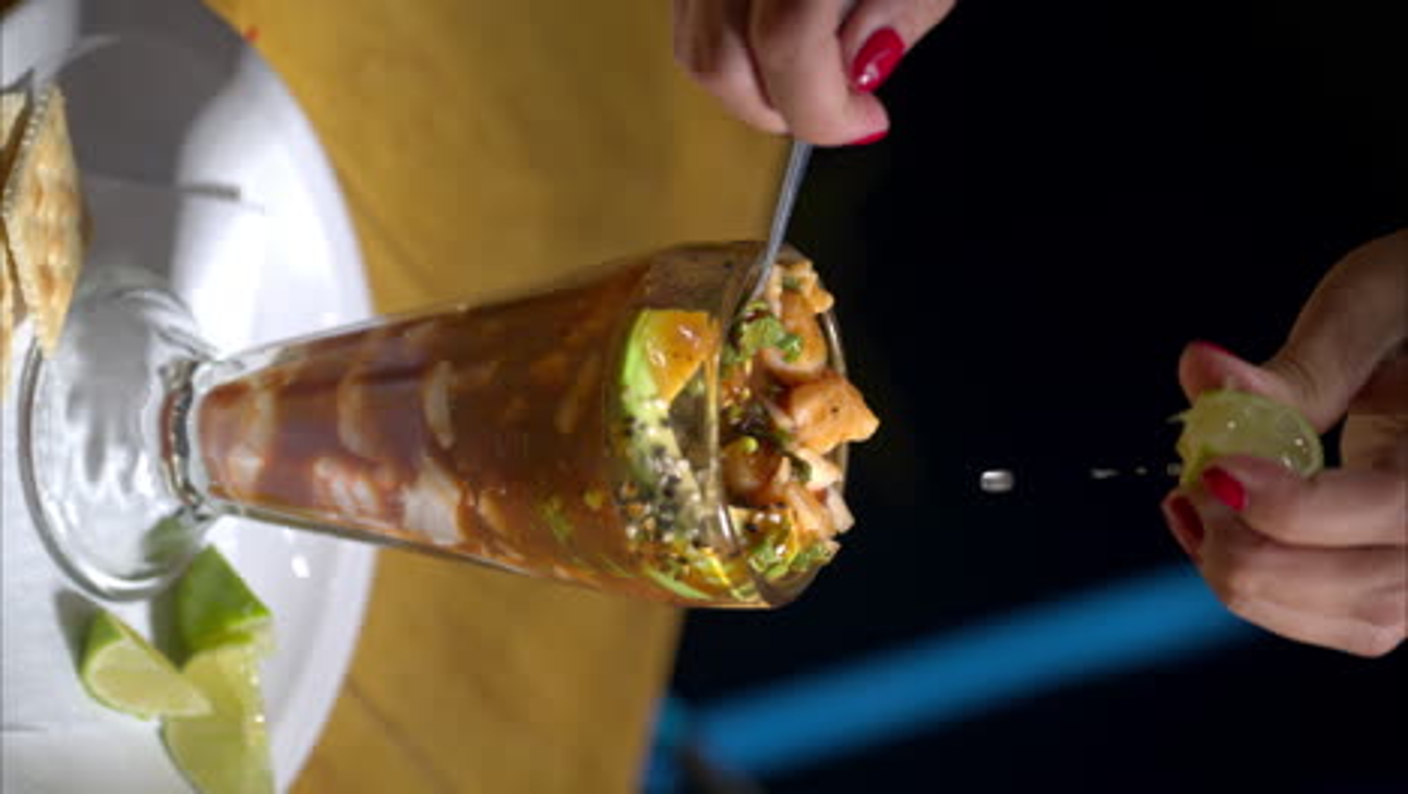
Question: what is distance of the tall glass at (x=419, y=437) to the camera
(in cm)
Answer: approximately 54.0 cm

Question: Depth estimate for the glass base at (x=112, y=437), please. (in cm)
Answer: approximately 59.1 cm

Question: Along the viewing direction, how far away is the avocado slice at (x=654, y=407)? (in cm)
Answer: approximately 49.5 cm

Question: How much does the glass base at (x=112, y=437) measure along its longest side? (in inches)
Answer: approximately 3.1 in

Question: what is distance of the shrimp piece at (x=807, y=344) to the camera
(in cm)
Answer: approximately 52.7 cm

